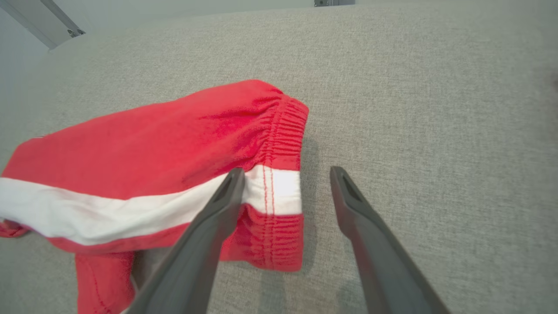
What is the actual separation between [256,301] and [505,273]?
140 mm

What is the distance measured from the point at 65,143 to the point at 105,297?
11.4 cm

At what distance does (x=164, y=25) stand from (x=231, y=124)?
330 millimetres

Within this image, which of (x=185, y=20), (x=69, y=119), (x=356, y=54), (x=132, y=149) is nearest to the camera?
(x=132, y=149)

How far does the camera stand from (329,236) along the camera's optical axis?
0.136 metres

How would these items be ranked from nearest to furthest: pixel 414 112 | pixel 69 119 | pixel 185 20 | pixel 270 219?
pixel 270 219, pixel 414 112, pixel 69 119, pixel 185 20

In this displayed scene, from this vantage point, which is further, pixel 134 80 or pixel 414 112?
pixel 134 80

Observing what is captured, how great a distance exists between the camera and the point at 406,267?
0.199 feet

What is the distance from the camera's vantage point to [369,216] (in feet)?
0.255

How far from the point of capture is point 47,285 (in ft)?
0.558

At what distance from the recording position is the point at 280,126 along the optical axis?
0.375ft

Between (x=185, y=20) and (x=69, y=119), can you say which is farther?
(x=185, y=20)

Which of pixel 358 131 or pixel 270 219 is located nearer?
pixel 270 219

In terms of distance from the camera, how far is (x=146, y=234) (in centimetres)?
11.8

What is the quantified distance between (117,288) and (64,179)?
7.9cm

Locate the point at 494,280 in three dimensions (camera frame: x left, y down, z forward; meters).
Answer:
(-0.117, 0.067, 0.109)

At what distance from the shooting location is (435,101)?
0.164 metres

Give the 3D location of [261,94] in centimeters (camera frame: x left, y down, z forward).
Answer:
(0.9, -3.5, 12.2)

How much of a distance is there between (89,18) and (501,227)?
1.220 meters

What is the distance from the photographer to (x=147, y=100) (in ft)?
0.782

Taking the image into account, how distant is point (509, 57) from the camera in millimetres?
173

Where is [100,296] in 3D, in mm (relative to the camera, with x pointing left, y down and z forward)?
(110, 88, 128)

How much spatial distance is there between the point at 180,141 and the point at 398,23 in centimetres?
24.9
